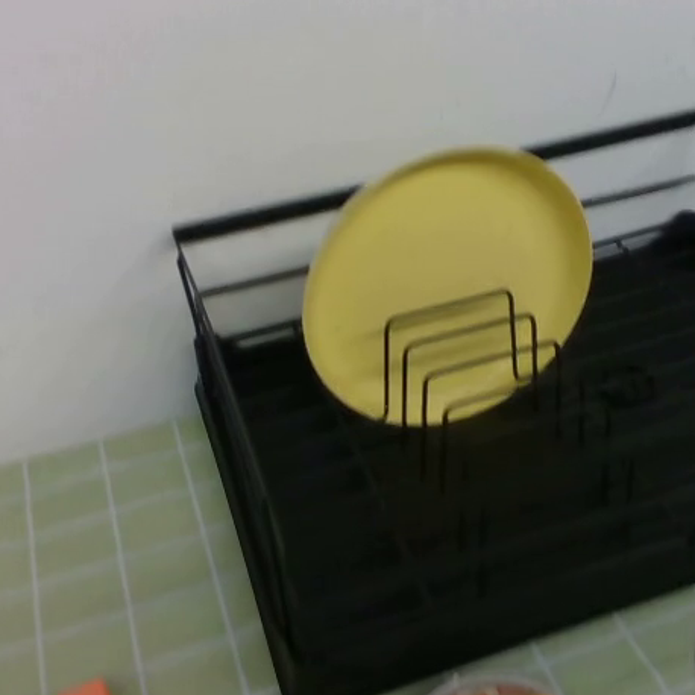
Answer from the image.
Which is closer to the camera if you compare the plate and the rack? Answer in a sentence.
Measured from the camera, the closer of the plate and the rack is the rack.
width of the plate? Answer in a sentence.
The plate has a width of 8 in.
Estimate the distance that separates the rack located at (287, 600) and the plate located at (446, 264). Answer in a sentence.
The segment joining the rack and the plate has a length of 10 in.
